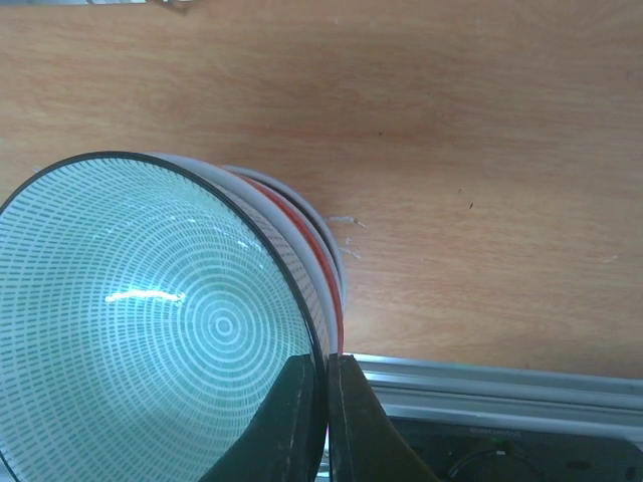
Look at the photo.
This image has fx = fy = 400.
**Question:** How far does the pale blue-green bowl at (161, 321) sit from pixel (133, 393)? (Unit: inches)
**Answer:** 1.0in

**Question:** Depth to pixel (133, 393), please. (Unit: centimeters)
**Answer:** 13.9cm

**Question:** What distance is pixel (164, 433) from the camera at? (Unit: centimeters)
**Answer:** 13.5cm

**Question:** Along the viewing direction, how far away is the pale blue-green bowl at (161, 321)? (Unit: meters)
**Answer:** 0.147m

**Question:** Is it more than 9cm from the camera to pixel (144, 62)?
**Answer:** yes

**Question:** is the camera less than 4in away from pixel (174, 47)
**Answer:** no

